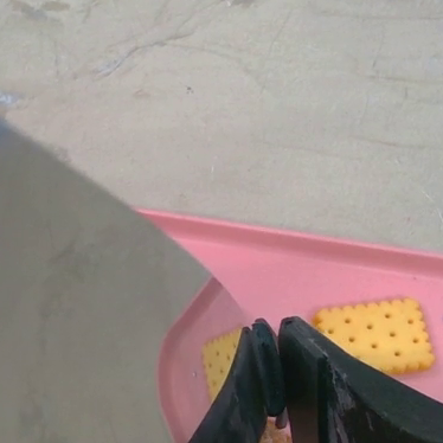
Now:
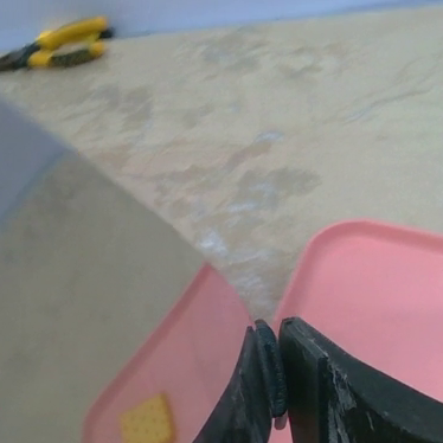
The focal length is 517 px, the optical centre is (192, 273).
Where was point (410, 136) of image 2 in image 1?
[175, 92]
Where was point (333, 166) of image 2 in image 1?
[86, 135]
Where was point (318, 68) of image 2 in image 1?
[62, 4]
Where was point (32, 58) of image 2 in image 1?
out of view
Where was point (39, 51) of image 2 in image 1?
out of view
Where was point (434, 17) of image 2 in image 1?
out of view
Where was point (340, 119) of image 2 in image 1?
[92, 72]
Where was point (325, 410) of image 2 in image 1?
on the gripper
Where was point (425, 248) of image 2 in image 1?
[198, 235]
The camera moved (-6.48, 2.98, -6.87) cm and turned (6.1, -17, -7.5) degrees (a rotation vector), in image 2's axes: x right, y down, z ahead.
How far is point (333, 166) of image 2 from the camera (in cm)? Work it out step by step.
Same point in image 1: (86, 135)
Lens distortion: small
Without the rotation = (86, 135) rotated by (-6.1, 17, 7.5) degrees = (256, 192)
Shift in x = 256 - 333 = -77 px
Pixels from centre = 256 - 192 = 64 px
Depth = (focal length × move right - pixels from centre × move ahead) / shift = (517 × (-6.48) - 64 × (-6.87)) / (-77) = (-3350.16 - (-439.68)) / (-77) = -2910.48 / (-77) = 37.8 cm
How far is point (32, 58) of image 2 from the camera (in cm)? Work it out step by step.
Same point in image 1: out of view, so can't triangulate
Depth by eye ≈ 53.9 cm
